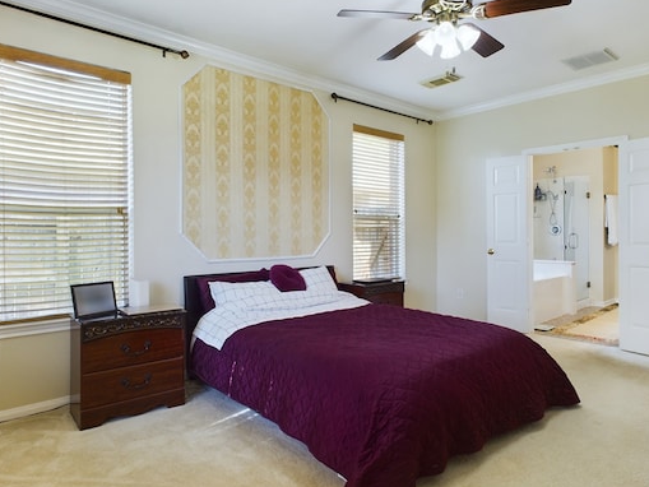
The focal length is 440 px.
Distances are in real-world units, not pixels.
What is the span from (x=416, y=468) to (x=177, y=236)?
2565mm

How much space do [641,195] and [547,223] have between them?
11.2 feet

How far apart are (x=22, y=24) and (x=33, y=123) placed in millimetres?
650

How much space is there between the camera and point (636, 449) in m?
2.45

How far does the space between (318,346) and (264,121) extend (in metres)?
2.44

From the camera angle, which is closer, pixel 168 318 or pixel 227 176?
pixel 168 318

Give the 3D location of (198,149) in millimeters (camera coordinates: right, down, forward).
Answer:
(-1072, -800, 3788)

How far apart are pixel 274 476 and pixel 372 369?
2.40 feet

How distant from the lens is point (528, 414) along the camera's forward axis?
2.65 metres

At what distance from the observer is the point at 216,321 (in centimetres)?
335

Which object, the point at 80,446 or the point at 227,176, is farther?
the point at 227,176

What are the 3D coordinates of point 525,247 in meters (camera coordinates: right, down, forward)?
(2.35, 0.05, 5.11)

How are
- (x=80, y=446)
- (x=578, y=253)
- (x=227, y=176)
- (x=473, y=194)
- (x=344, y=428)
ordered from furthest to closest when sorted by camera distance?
(x=578, y=253)
(x=473, y=194)
(x=227, y=176)
(x=80, y=446)
(x=344, y=428)

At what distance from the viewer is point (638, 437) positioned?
2.59 m

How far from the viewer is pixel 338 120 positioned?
4.84 m

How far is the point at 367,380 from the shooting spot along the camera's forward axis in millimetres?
2166

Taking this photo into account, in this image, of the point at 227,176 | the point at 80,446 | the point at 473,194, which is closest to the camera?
the point at 80,446

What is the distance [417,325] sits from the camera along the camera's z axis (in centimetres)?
315

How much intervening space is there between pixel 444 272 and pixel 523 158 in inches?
69.9

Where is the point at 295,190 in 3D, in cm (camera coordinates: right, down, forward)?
(-29, -53, 446)

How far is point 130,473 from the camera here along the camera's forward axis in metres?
2.32

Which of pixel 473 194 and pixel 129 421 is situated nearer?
pixel 129 421

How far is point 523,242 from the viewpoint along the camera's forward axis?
202 inches
